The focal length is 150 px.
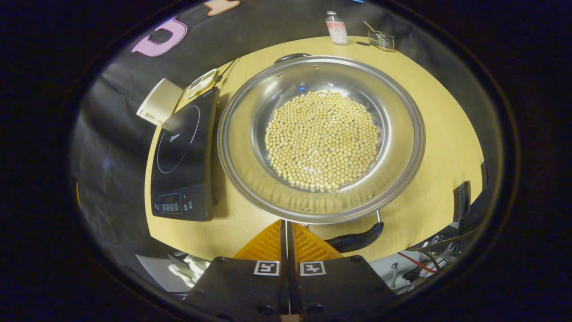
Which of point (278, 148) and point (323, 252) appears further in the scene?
point (278, 148)

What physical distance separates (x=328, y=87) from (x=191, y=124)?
310mm

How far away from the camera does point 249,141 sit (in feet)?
0.747

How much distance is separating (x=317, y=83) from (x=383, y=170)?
205 millimetres

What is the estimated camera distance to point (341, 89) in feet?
0.711

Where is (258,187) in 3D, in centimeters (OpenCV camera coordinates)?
(-3.6, 3.5, 18.2)

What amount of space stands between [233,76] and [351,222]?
550 mm

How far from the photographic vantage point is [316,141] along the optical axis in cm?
21.6

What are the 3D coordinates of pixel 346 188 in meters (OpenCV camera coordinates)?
(0.084, 0.039, 0.183)

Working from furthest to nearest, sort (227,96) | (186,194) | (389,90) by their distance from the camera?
1. (227,96)
2. (186,194)
3. (389,90)

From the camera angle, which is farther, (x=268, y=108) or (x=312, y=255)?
(x=268, y=108)

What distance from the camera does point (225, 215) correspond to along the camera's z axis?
0.235m

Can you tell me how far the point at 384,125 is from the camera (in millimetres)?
178

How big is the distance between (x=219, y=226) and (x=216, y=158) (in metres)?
0.157

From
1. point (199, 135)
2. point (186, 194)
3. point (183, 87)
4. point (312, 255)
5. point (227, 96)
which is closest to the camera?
point (312, 255)

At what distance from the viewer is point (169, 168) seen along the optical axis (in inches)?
9.85

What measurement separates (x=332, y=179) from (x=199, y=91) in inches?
22.29

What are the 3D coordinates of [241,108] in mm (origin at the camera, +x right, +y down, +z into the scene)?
(-75, -106, 214)

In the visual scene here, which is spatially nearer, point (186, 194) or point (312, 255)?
point (312, 255)

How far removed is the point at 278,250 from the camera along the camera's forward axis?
3.52 inches

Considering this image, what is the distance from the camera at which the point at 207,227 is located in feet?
0.788

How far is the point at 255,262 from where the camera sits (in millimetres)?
65

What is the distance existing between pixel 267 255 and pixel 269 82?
0.274m
